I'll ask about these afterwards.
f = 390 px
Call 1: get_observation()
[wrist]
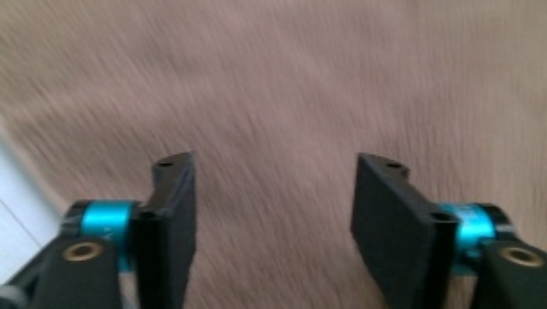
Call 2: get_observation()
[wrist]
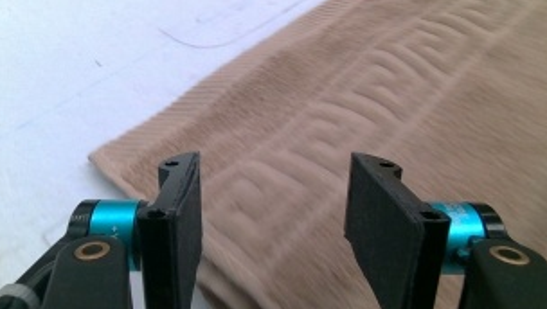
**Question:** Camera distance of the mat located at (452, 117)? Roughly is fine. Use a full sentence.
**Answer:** From the lens, the mat located at (452, 117) is about 21 cm away.

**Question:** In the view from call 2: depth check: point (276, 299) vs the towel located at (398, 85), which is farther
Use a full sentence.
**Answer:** Ranking point (276, 299) and the towel located at (398, 85) by depth, the farther comes out as the towel located at (398, 85).

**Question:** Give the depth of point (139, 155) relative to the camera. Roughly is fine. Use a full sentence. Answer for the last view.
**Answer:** Point (139, 155) sits 17 cm from the camera.

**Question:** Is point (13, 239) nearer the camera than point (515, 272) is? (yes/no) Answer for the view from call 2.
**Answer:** No.

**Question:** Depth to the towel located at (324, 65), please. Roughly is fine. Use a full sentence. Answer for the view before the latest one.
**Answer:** The estimated depth of the towel located at (324, 65) from the camera is 19 cm.

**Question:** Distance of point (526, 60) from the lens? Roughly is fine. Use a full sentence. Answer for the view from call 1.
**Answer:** The scene depth at point (526, 60) is 22 cm.

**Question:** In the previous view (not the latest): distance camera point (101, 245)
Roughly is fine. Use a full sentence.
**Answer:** The distance between the lens and point (101, 245) is 7 cm.

